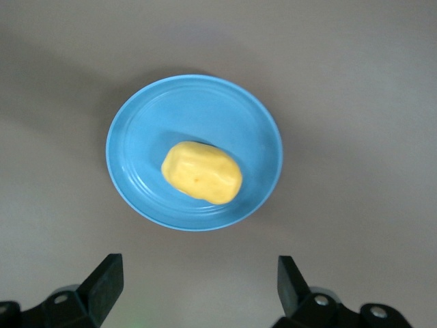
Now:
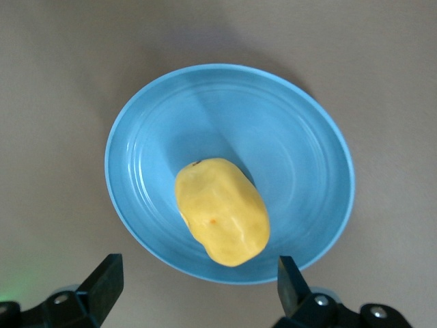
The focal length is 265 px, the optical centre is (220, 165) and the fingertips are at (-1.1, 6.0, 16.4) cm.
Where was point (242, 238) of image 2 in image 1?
[219, 177]
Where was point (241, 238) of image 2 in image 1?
[219, 178]
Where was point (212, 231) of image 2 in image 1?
[200, 186]
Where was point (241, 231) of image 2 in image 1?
[216, 175]
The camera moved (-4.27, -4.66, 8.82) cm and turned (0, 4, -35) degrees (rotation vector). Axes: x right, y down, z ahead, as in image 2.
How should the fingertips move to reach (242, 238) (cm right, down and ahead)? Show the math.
Same point in image 1: (219, 177)
Lens distortion: small
Without the rotation = (219, 177) rotated by (0, -4, 35) degrees = (195, 169)
Shift in y = 169 - 238 = -69 px
Pixels from centre = 169 - 165 = 4 px
Depth = (focal length · move down - pixels from centre · move ahead) / shift = (265 · (-4.66) - 4 · 8.82) / (-69) = (-1234.9 - 35.28) / (-69) = -1270.18 / (-69) = 18.4 cm
Right of the camera = (x - centre x) · depth / focal length = (242 - 220) · 18.4 / 265 = 1.5 cm
Down from the camera = (y - centre y) · depth / focal length = (238 - 165) · 18.4 / 265 = 5.1 cm
Offset = (right, down, depth) - fingertips = (1.5, 5.1, 18.4) - (-1.1, 6.0, 16.4) = (2.6, -0.9, 2.0) cm
Would the fingertips close on that exact spot? no
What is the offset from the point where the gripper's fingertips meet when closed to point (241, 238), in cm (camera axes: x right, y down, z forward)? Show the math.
Same point in image 1: (219, 178)
Lens distortion: small
Without the rotation = (219, 178) rotated by (0, -4, 35) degrees = (194, 170)
Shift in y = 170 - 238 = -68 px
Pixels from centre = 170 - 165 = 5 px
Depth = (focal length · move down - pixels from centre · move ahead) / shift = (265 · (-4.66) - 5 · 8.82) / (-68) = (-1234.9 - 44.1) / (-68) = -1279 / (-68) = 18.8 cm
Right of the camera = (x - centre x) · depth / focal length = (241 - 220) · 18.8 / 265 = 1.5 cm
Down from the camera = (y - centre y) · depth / focal length = (238 - 165) · 18.8 / 265 = 5.2 cm
Offset = (right, down, depth) - fingertips = (1.5, 5.2, 18.8) - (-1.1, 6.0, 16.4) = (2.6, -0.8, 2.4) cm
Would the fingertips close on that exact spot? no
